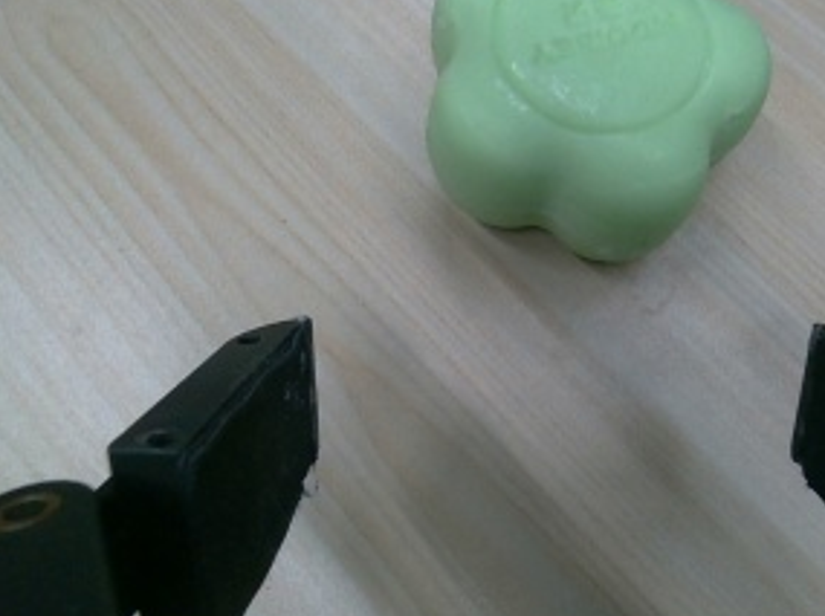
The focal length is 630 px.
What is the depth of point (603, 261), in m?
0.13
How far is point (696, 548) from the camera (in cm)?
12.4
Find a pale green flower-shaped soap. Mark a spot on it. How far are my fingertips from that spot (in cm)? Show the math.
Where the fingertips would meet: pixel (543, 342), depth: about 11.2 cm
Pale green flower-shaped soap: pixel (603, 65), depth: about 10.7 cm
Forward = object depth - fingertip depth = 10.7 - 11.2 = -0.5 cm
Right of the fingertips: about 1.0 cm
Down from the fingertips: about -4.8 cm
Total distance = sqrt(forward^2 + right^2 + down^2) = sqrt((-0.5)^2 + 1.0^2 + (-4.8)^2) = 4.9 cm
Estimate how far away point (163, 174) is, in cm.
13.8
